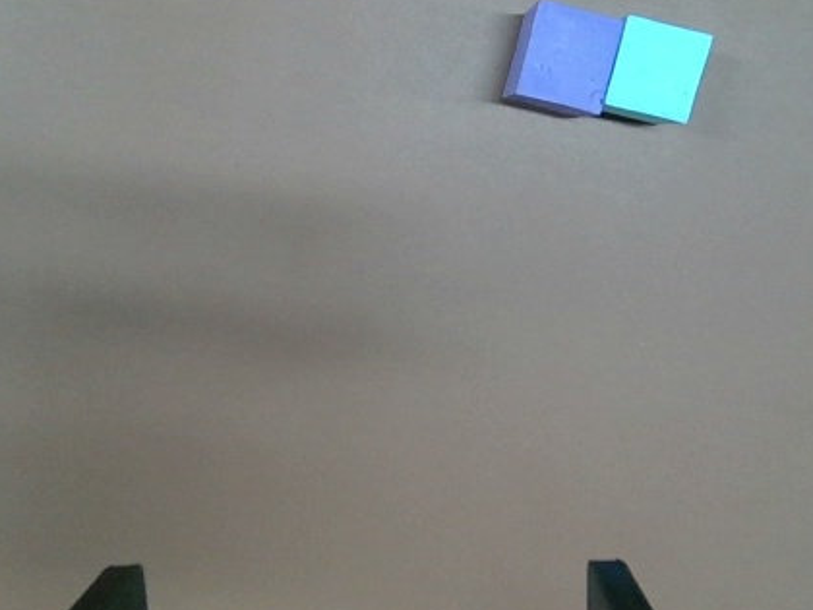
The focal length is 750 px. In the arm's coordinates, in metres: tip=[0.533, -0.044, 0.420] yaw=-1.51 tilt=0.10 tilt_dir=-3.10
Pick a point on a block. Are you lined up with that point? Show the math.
Block: pixel (566, 43)
Going straight down, the gripper lands at: (400, 257)
Offset right in the picture ≈ 0.111 m
Offset up in the picture ≈ 0.150 m
Picture right, in the arm's axes = (cos(yaw), sin(yaw)) = (cos(-1.51), sin(-1.51)) = (0.061, -0.998)
Picture up, in the arm's axes = (-sin(yaw), cos(yaw)) = (0.998, 0.061)
Move = offset right × picture right + offset up × picture up = 0.111 × (0.061, -0.998) + 0.150 × (0.998, 0.061) = (0.156, -0.102) m
New position = tip + move = (0.533, -0.044) + (0.156, -0.102) = (0.689, -0.146) m
Distance to move = √(0.156² + (-0.102)²) = 0.186 m
Lined up (within 0.02 m)? 0.186 ≥ 0.02, so no
